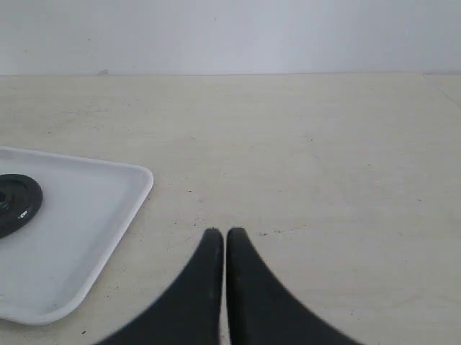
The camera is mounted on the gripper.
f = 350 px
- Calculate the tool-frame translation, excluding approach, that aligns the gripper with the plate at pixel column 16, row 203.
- left by 21.3 cm, then down by 9.9 cm
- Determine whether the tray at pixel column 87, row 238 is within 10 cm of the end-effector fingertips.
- nope
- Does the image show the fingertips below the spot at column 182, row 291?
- nope
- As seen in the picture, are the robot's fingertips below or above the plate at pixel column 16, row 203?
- below
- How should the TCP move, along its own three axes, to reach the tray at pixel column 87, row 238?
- left by 13.4 cm, then down by 12.1 cm, then forward by 19.5 cm
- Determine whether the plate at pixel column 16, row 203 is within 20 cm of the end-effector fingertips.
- nope
